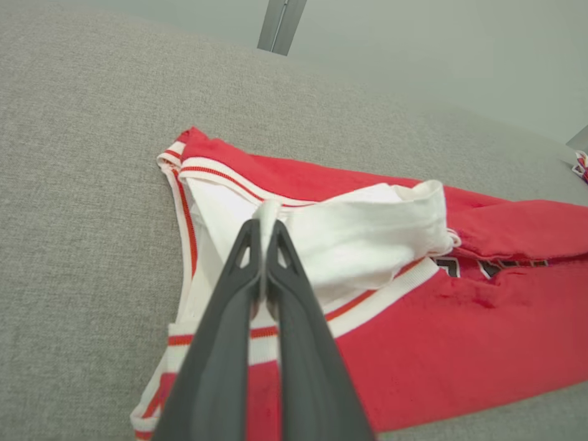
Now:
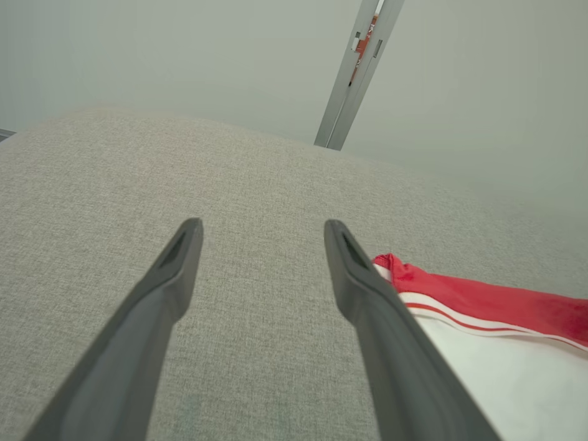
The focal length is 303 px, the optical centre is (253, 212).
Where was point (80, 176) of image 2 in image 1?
out of view
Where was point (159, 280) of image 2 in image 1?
on the gripper
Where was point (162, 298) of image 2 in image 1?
on the gripper
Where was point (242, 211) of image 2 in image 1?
[151, 110]
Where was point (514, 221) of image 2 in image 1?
[451, 126]
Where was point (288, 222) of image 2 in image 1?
[208, 122]
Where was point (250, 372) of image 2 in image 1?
[153, 285]
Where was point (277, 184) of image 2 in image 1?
[198, 81]
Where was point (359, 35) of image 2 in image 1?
out of view
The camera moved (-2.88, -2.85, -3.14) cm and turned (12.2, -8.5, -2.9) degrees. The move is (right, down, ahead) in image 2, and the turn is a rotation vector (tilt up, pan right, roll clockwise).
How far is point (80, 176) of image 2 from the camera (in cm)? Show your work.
Match in image 1: out of view, so can't triangulate
Estimated depth ≈ 28.2 cm
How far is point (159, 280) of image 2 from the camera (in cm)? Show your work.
Match in image 1: it moves with the camera, so can't triangulate
Estimated depth ≈ 7.9 cm
